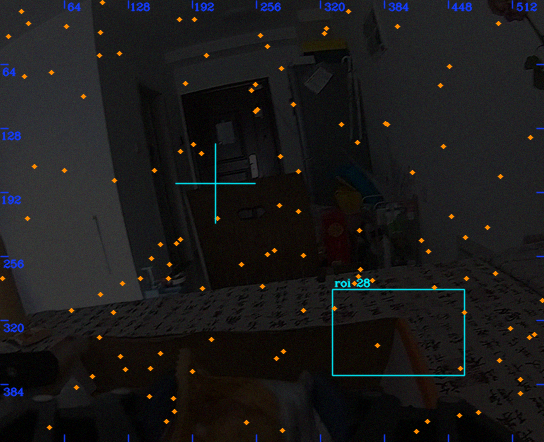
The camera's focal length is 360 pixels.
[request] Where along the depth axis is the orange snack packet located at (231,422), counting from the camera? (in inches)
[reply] around 4.0 inches
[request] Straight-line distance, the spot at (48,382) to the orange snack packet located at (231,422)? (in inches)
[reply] around 3.3 inches
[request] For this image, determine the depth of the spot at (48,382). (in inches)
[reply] around 4.7 inches
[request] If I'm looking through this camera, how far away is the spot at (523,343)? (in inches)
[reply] around 11.7 inches
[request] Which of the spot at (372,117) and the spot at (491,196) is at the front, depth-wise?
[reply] the spot at (491,196)
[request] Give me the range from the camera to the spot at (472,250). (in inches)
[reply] around 49.9 inches
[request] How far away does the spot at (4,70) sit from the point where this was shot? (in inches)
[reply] around 96.1 inches
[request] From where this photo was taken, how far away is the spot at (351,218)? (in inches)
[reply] around 86.2 inches
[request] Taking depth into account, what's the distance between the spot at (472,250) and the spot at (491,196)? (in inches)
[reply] around 10.2 inches
